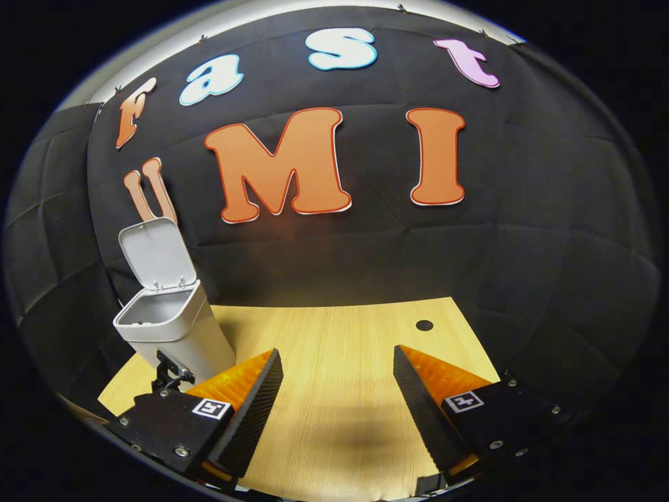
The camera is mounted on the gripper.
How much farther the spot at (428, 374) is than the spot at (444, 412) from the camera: 4 cm.
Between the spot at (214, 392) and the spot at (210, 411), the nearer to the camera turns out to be the spot at (210, 411).
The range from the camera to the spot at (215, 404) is 6 cm.
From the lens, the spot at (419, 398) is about 8 cm away.
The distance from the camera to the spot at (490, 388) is 6 cm.
